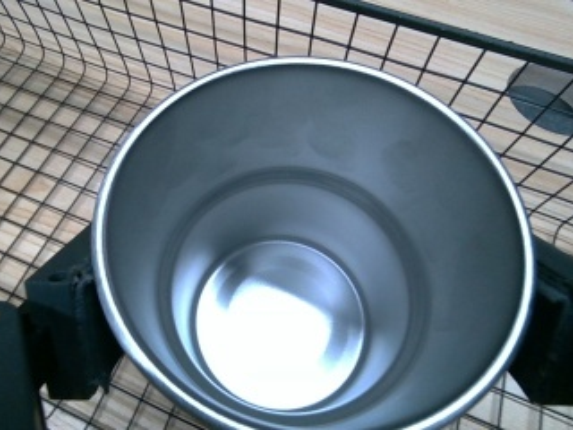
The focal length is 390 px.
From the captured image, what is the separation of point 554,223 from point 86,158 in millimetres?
210

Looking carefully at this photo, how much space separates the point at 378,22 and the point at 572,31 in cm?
11.1

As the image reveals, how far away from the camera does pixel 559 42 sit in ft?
0.746

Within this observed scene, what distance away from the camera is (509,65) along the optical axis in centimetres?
21.8

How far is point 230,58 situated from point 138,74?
49 mm

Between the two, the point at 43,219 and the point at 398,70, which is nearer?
the point at 43,219

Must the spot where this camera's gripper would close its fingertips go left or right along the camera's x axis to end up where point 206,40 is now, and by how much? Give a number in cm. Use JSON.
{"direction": "left", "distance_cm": 4.6}

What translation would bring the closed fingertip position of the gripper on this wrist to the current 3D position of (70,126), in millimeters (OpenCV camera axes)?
(-106, -49, 68)

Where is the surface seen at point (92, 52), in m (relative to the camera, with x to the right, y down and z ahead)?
(-0.105, -0.088, 0.203)

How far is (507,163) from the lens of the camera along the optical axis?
18.9 cm

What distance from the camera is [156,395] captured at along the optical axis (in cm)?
13.5

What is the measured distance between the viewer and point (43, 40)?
20.6cm

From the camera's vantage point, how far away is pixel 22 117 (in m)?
0.182

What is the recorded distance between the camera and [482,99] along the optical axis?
0.677ft

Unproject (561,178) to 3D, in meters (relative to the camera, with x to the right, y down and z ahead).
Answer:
(0.127, -0.017, 0.186)

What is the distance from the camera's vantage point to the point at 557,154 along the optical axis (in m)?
0.193

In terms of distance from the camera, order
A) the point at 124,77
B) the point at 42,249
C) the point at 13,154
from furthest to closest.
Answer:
the point at 124,77 > the point at 13,154 > the point at 42,249

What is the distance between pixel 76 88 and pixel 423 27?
165mm

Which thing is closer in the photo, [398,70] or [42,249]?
[42,249]

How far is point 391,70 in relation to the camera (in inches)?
8.41

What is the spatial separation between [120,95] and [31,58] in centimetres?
5.9

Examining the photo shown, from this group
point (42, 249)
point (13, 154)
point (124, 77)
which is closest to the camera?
point (42, 249)

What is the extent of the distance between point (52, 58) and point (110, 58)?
0.102 ft

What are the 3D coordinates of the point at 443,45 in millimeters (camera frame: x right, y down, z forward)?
(87, -95, 222)

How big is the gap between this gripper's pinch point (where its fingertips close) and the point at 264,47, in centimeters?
14.1
